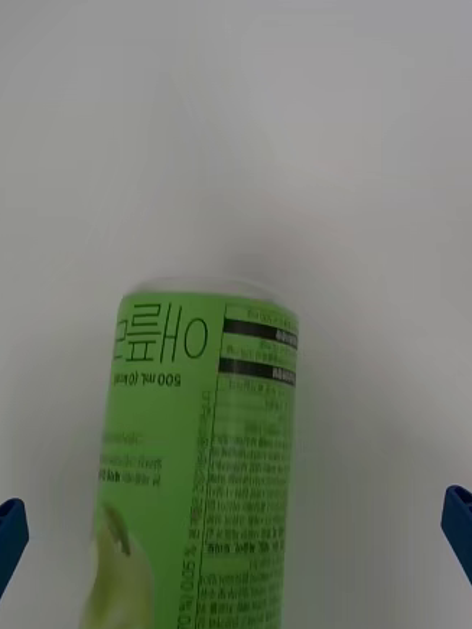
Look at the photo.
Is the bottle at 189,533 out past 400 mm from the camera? No
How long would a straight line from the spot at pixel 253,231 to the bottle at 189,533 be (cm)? 13.5
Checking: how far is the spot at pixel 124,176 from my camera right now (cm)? 26.4
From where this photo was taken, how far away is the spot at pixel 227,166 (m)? 0.258
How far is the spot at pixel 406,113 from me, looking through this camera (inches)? 10.0
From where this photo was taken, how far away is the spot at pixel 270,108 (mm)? 264
